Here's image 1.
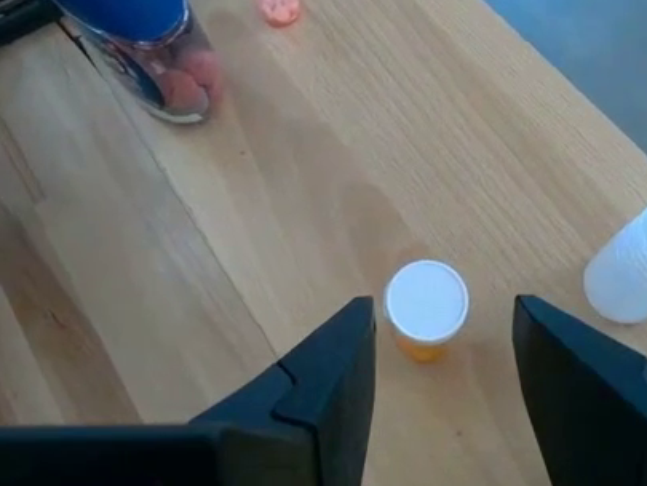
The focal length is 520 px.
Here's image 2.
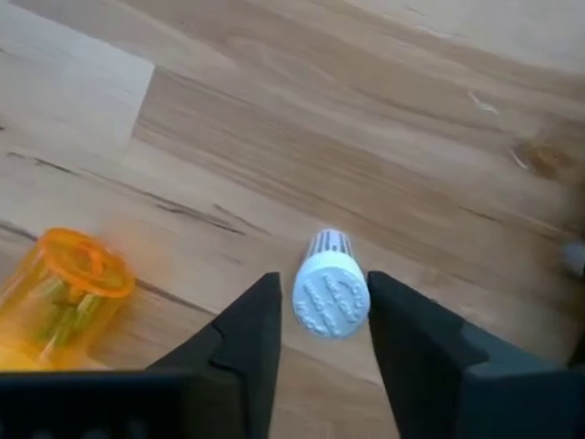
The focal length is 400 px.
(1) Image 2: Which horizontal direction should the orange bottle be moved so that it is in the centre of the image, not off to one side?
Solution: right
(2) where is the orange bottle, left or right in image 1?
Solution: right
